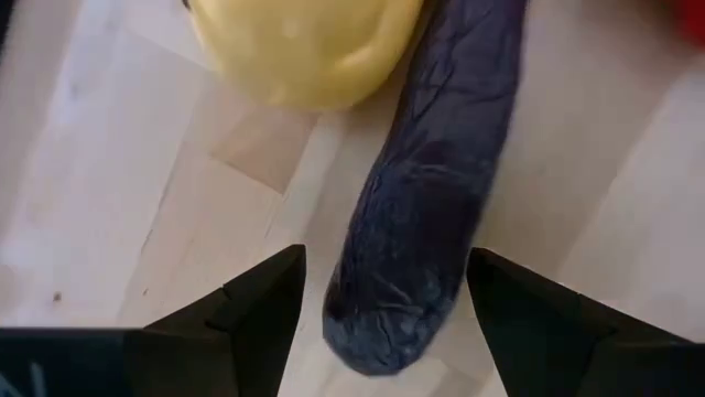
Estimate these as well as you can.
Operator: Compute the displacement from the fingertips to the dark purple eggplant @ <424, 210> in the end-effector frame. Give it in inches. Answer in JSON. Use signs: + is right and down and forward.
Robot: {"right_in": 0.3, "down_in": -0.8, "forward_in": -0.3}
